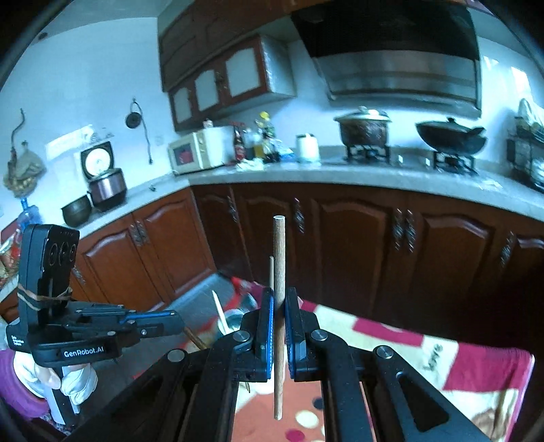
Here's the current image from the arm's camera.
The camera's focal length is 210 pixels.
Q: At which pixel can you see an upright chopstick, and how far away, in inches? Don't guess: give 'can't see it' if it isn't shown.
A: (279, 272), 4in
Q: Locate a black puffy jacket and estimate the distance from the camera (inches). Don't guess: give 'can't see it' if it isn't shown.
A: can't see it
